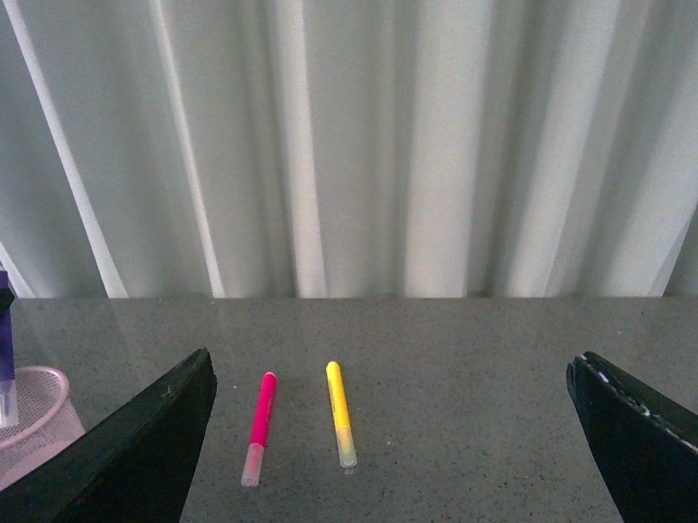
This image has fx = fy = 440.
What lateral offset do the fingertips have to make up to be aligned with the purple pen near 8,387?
28.1 centimeters left, more or less.
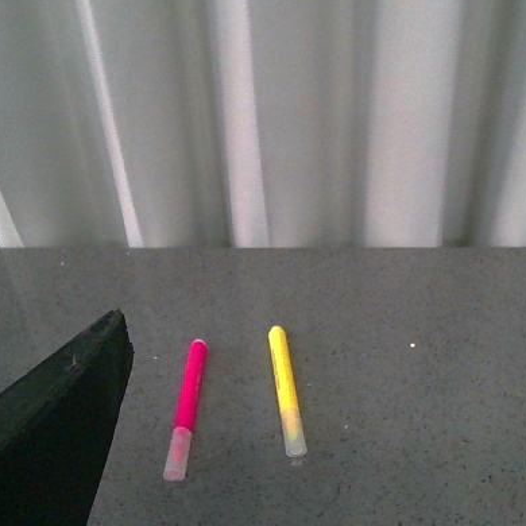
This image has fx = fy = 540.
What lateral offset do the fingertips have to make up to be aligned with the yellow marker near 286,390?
1.8 centimeters left, more or less.
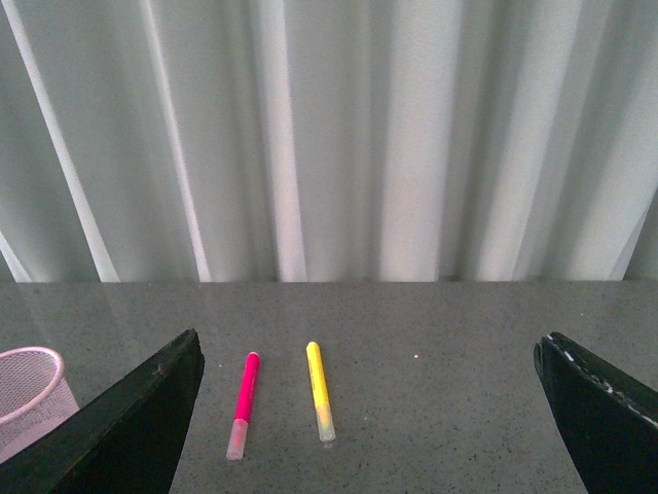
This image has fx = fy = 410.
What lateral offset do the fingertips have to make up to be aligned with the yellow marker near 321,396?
1.8 centimeters left, more or less.
